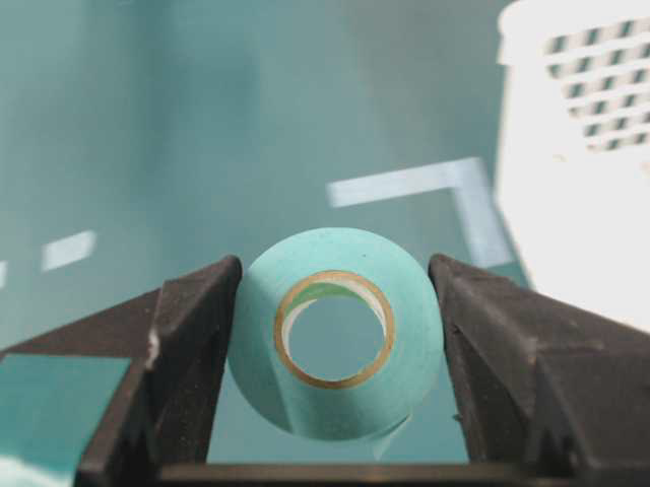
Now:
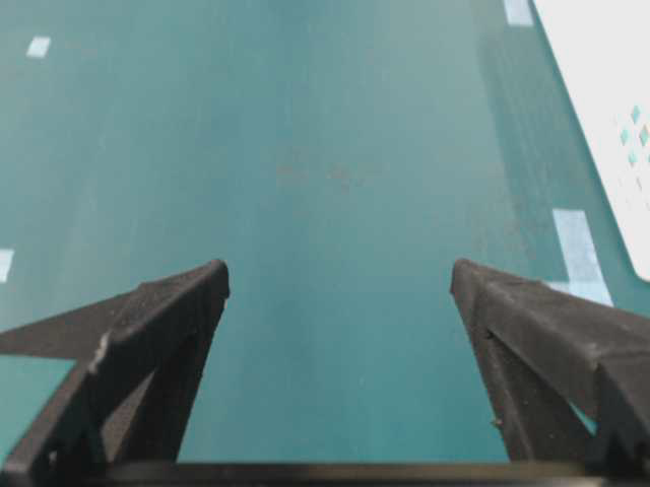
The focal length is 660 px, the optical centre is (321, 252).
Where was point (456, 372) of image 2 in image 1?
out of view
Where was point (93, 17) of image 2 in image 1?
out of view
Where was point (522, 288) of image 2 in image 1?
on the gripper
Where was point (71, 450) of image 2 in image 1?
on the gripper
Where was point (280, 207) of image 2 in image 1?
out of view
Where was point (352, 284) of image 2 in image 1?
out of view
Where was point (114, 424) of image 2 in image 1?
on the gripper
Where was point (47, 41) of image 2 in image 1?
out of view
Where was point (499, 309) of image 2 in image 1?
on the gripper
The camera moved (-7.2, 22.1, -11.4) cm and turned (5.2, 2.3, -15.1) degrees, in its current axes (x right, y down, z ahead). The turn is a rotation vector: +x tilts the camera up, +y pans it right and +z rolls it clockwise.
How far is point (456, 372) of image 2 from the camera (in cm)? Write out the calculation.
Same point in image 1: out of view, so can't triangulate
Estimated depth ~ 29.9 cm
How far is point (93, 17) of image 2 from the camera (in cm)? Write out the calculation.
Same point in image 1: out of view, so can't triangulate
Estimated depth ~ 43.1 cm
